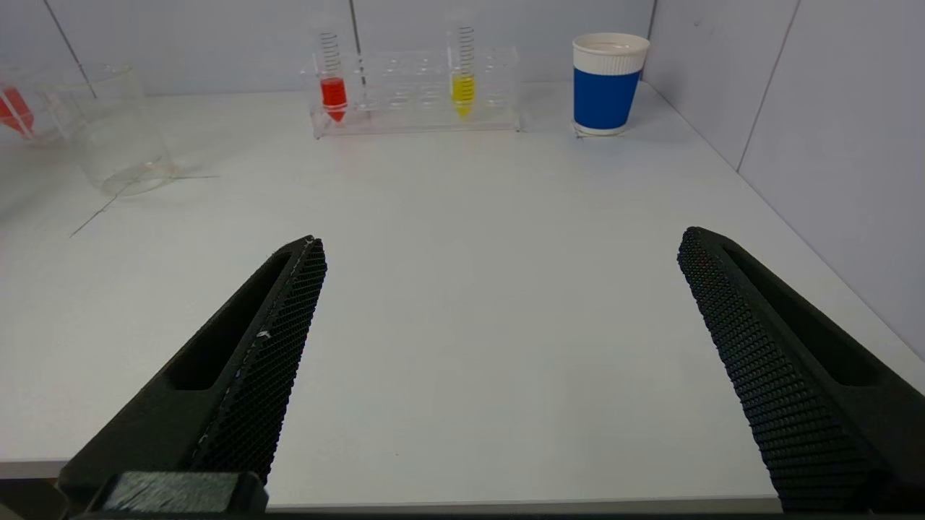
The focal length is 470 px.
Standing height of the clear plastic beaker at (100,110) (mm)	103
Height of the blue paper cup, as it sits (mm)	90
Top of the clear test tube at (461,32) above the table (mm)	89
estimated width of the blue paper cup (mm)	63
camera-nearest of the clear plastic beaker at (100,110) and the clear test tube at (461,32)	clear plastic beaker
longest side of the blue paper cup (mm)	110
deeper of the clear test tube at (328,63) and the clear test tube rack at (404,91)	clear test tube rack
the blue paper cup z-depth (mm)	465
